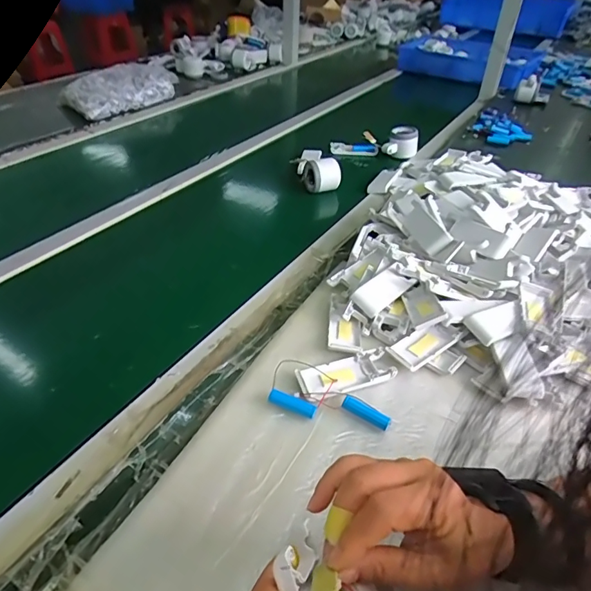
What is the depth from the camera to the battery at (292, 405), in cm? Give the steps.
Opposite edges: (269, 394), (315, 412)
Physical size across the line of sight ≈ 5.1 cm
Size in the image = √((315 − 269)² + (412 − 394)²) = 49 px
Focal length ≈ 460 px
Depth = focal length × physical size ÷ size in the image = 460 × 5.1 ÷ 49 = 47.9 cm
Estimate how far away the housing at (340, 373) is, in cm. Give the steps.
Opposite edges: (302, 392), (396, 367)
Physical size across the line of sight ≈ 10.7 cm
Size in the image = √((396 − 302)² + (392 − 367)²) = 97 px
Depth = focal length × physical size ÷ size in the image = 460 × 10.7 ÷ 97 = 50.7 cm
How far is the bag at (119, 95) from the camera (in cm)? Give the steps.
Opposite edges: (63, 105), (174, 73)
Physical size across the line of sight ≈ 30.7 cm
Size in the image = √((174 − 63)² + (105 − 73)²) = 116 px
Depth = focal length × physical size ÷ size in the image = 460 × 30.7 ÷ 116 = 121.7 cm
